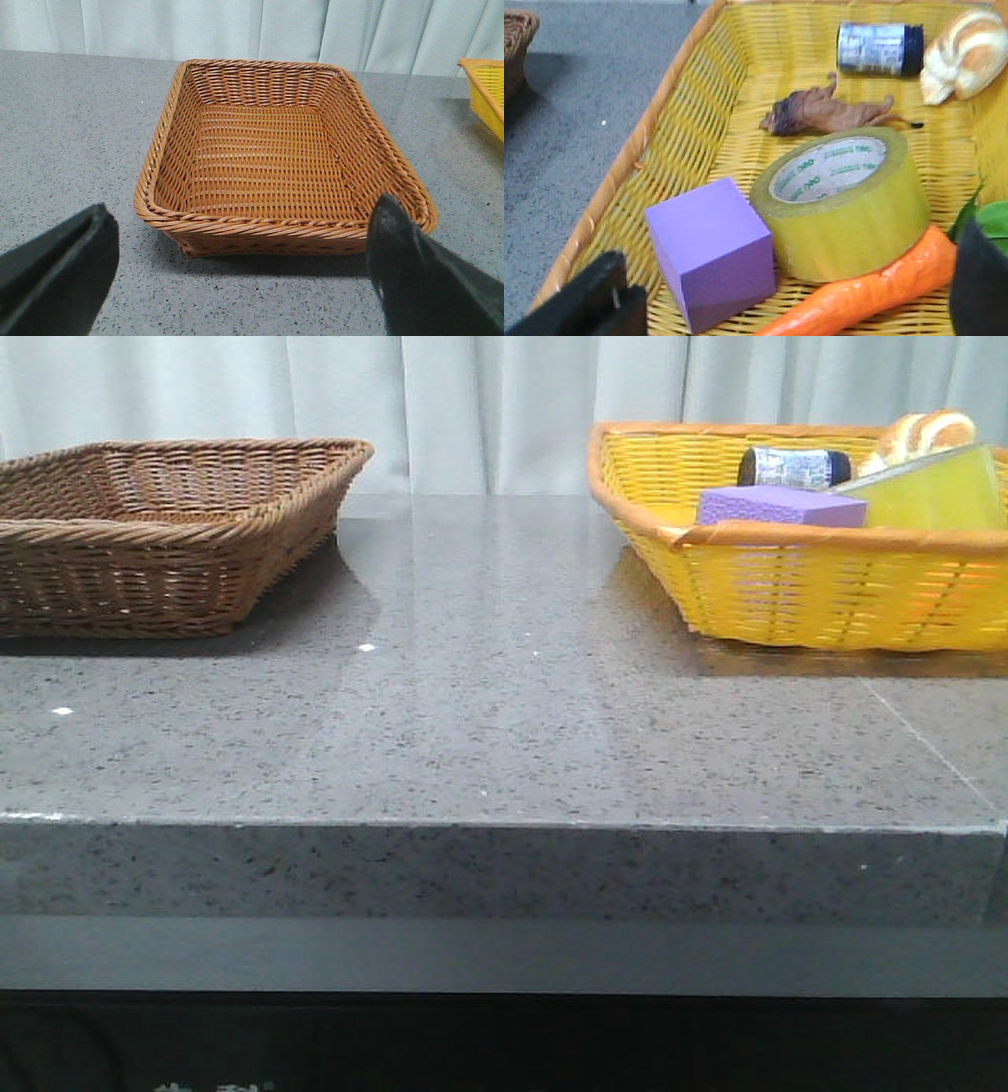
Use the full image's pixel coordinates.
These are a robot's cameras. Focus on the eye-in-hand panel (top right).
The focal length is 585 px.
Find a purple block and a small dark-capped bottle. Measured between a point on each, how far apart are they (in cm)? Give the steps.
Purple block: at (712, 252), depth ~ 32.2 cm
Small dark-capped bottle: at (877, 50), depth ~ 55.5 cm
Gap across the image ~ 19.2 cm
Depth gap = 55.5 - 32.2 = 23.3 cm
Straight-line distance = sqrt(gap across the image**2 + depth gap**2) = sqrt(19.2**2 + 23.3**2) = 30.2 cm
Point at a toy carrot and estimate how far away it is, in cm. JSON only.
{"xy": [863, 293], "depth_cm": 33.9}
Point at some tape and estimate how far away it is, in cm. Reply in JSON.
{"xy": [841, 201], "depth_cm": 33.5}
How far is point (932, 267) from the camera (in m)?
0.350
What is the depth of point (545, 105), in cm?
59.8
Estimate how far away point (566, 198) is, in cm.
48.4
